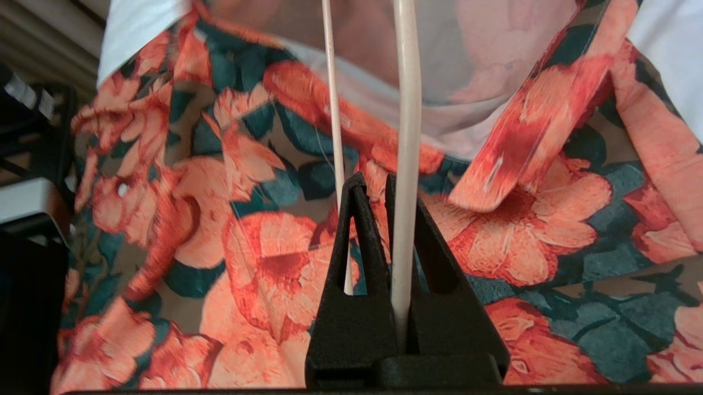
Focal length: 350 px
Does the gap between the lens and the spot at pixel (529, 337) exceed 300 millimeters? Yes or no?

no

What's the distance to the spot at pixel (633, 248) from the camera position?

154 millimeters

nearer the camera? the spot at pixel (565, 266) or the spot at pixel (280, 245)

the spot at pixel (565, 266)

